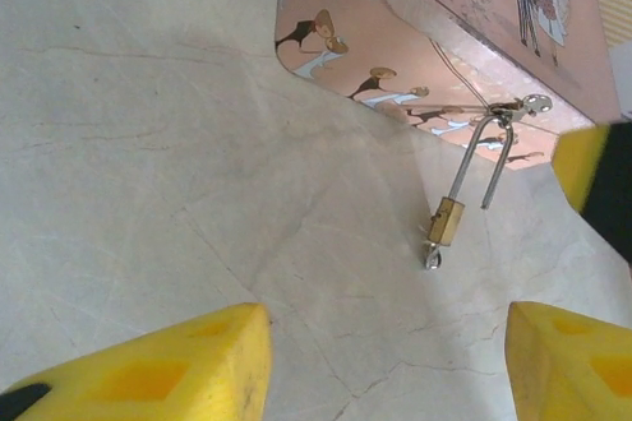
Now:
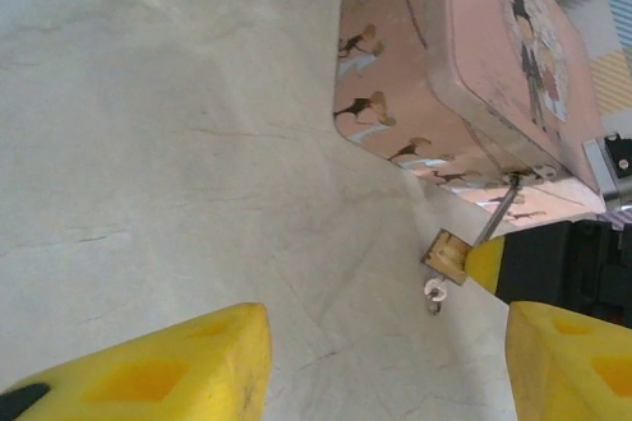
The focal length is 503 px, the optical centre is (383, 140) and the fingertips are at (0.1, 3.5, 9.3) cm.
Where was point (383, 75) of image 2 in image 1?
out of view
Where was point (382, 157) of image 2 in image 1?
[339, 94]
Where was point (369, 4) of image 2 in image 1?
out of view
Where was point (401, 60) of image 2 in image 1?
out of view
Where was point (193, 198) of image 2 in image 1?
[59, 135]
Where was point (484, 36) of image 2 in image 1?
out of view
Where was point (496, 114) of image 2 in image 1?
[471, 31]
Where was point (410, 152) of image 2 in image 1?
[373, 87]
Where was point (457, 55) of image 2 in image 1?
out of view
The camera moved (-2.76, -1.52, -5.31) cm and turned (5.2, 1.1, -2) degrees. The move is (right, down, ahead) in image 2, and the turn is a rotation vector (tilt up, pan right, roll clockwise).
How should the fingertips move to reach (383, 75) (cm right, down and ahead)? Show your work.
Match in image 1: out of view, so can't triangulate
Depth by eye ~ 28.1 cm
Right of the camera = (x - centre x) * depth / focal length = (383 - 383) * 28.1 / 503 = 0.0 cm
Down from the camera = (y - centre y) * depth / focal length = (75 - 140) * 28.1 / 503 = -3.6 cm
From the fingertips = (right, down, depth) - fingertips = (0.0, -3.6, 28.1) - (0.1, 3.5, 9.3) = (-0.1, -7.1, 18.8) cm
Between the fingers? no
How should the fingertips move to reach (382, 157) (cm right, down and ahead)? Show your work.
Match in image 1: (339, 94)
Lens distortion: small
With the camera's turn undone = (339, 94) rotated by (-5.2, -1.1, 2) degrees = (330, 138)
Parallax in x = 330 - 382 = -52 px
Pixels from centre = 330 - 383 = -53 px
Depth = (focal length * move right - pixels from centre * move ahead) / parallax = (503 * (-2.76) - (-53) * (-5.31)) / (-52) = (-1388.28 - 281.43) / (-52) = -1669.71 / (-52) = 32.1 cm
Right of the camera = (x - centre x) * depth / focal length = (382 - 383) * 32.1 / 503 = -0.1 cm
Down from the camera = (y - centre y) * depth / focal length = (157 - 140) * 32.1 / 503 = 1.1 cm
From the fingertips = (right, down, depth) - fingertips = (-0.1, 1.1, 32.1) - (0.1, 3.5, 9.3) = (-0.2, -2.4, 22.8) cm
Between the fingers? no
